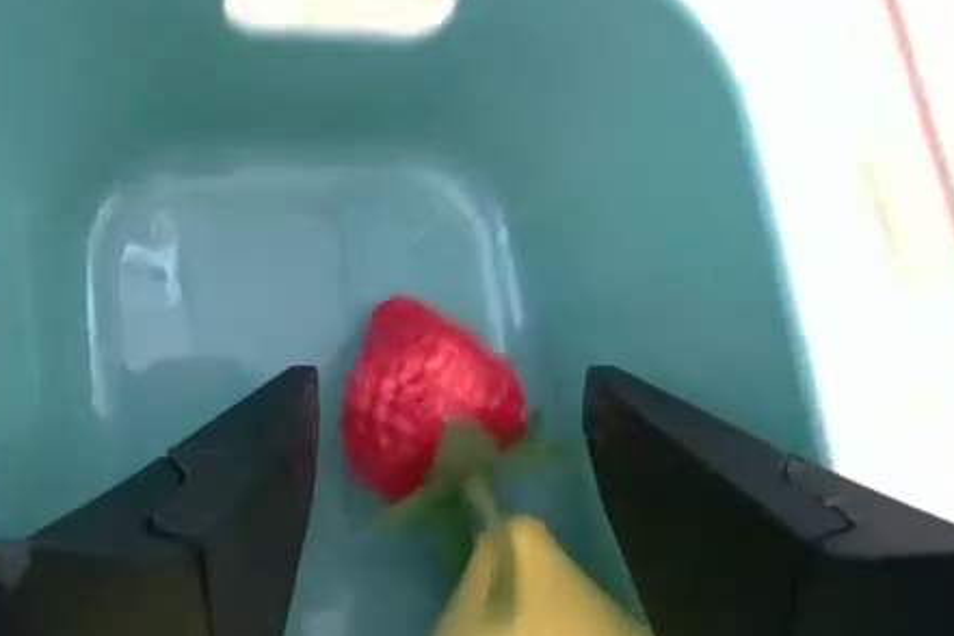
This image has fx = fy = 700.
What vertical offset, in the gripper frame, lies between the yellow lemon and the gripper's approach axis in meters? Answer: 0.019 m down
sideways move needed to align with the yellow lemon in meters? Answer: 0.009 m right
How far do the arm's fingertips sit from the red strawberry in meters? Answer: 0.005 m
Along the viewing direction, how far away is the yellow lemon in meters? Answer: 0.097 m
